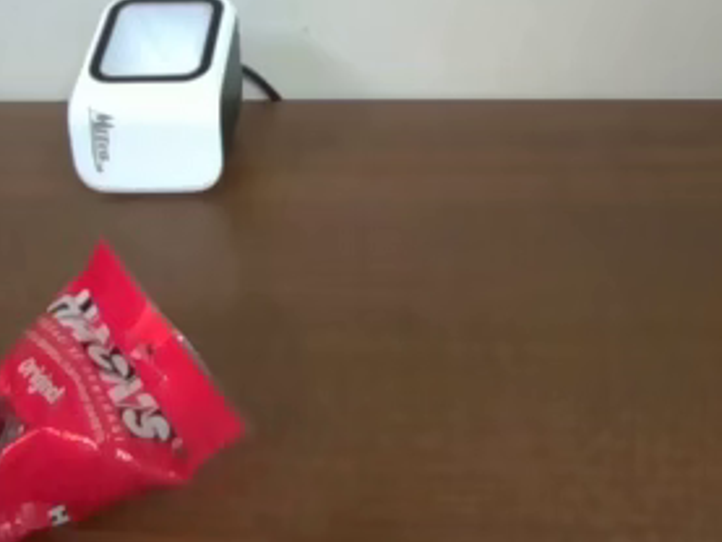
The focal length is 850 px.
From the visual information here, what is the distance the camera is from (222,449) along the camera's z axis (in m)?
0.34

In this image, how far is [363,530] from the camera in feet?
1.00

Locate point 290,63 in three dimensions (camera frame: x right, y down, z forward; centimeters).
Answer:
(-5.1, -15.3, 61.3)

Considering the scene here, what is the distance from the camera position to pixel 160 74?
1.620 ft

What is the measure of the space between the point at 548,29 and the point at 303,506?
40.2cm

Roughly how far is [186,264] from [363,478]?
0.17m

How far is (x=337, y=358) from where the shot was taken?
0.38 meters

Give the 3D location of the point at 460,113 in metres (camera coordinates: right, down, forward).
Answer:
(0.071, -0.113, 0.594)

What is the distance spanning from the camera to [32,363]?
323mm

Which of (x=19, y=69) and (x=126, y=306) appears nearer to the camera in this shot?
(x=126, y=306)

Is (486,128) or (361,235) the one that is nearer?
(361,235)

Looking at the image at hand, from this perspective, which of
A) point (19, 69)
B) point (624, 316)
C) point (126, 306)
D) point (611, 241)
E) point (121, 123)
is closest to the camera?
point (126, 306)

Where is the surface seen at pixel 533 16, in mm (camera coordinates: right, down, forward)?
(121, -179, 579)

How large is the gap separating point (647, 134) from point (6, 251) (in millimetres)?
406

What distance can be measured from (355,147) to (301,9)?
0.12 meters

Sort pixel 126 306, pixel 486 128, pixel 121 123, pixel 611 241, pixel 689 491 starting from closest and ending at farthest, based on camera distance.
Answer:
pixel 689 491 → pixel 126 306 → pixel 611 241 → pixel 121 123 → pixel 486 128

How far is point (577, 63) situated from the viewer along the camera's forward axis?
59.6 centimetres

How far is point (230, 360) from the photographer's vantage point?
1.257 ft

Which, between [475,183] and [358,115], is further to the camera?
[358,115]

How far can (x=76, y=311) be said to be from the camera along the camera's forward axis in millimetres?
351

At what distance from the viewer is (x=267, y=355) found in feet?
1.26

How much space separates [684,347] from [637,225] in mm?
104

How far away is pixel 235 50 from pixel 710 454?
0.37 metres
